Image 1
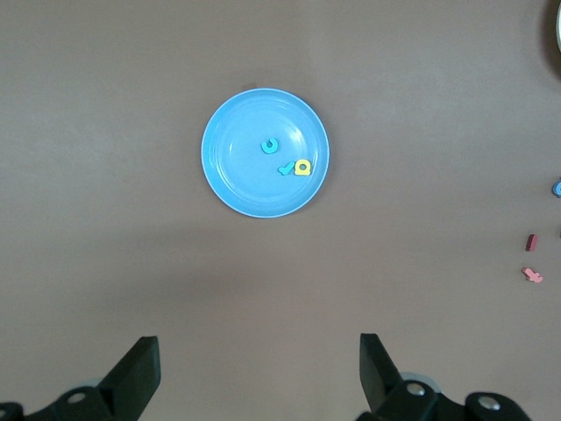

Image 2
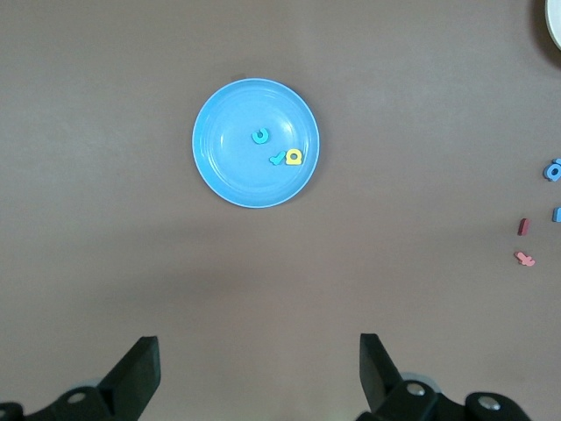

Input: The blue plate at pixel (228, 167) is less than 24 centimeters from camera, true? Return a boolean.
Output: False
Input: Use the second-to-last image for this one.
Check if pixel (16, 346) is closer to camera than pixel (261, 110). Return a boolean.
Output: False
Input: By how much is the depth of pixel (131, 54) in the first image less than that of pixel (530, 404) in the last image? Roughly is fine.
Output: 10 centimeters.
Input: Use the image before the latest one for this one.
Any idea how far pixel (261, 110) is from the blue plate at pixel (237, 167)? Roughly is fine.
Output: Approx. 10 centimeters.
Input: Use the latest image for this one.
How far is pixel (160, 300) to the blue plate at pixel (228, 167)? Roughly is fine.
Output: Approx. 27 centimeters.
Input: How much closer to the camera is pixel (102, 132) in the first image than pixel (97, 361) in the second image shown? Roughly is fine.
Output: 9 centimeters.
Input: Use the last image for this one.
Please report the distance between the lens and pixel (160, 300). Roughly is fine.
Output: Approx. 61 centimeters.
